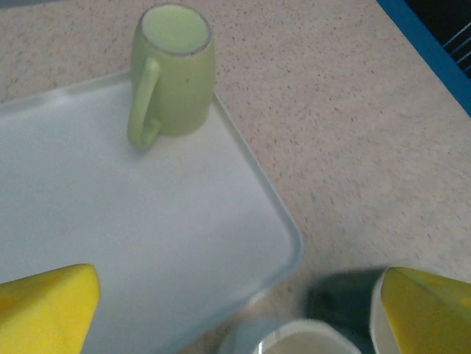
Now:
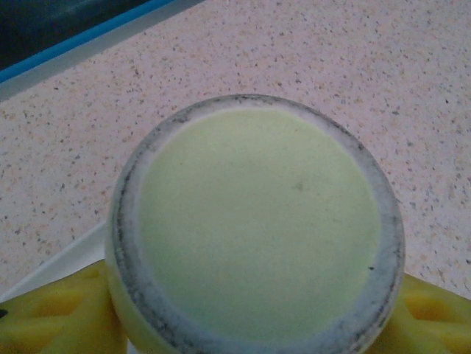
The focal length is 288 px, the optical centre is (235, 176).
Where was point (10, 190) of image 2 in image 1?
[78, 44]
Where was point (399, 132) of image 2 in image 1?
[285, 80]
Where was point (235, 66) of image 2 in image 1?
[212, 21]
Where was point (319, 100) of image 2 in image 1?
[251, 52]
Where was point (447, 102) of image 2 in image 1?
[318, 75]
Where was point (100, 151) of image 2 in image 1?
[128, 40]
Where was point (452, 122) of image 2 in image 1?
[316, 84]
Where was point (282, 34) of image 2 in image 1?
[245, 12]
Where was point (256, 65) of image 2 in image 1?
[224, 24]
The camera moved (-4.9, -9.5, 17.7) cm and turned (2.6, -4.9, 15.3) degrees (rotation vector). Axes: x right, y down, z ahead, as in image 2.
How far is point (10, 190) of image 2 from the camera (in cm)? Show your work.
In image 1: (78, 44)
Lens distortion: small
Without the rotation = (78, 44) rotated by (-2.6, 4.9, -15.3) degrees = (85, 105)
Shift in y = 105 - 190 = -85 px
Pixels from centre = 105 - 176 = -71 px
Depth = (focal length × move down - pixels from centre × move ahead) / shift = (288 × (-9.5) - (-71) × 17.7) / (-85) = (-2736 - (-1256.7)) / (-85) = -1479.3 / (-85) = 17.4 cm
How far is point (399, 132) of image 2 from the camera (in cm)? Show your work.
In image 1: (285, 80)
Lens distortion: small
Without the rotation = (285, 80) rotated by (-2.6, 4.9, -15.3) degrees = (284, 80)
Shift in x = 284 - 399 = -115 px
Pixels from centre = 284 - 235 = 49 px
Depth = (focal length × move right - pixels from centre × move ahead) / shift = (288 × (-4.9) - 49 × 17.7) / (-115) = (-1411.2 - 867.3) / (-115) = -2278.5 / (-115) = 19.8 cm
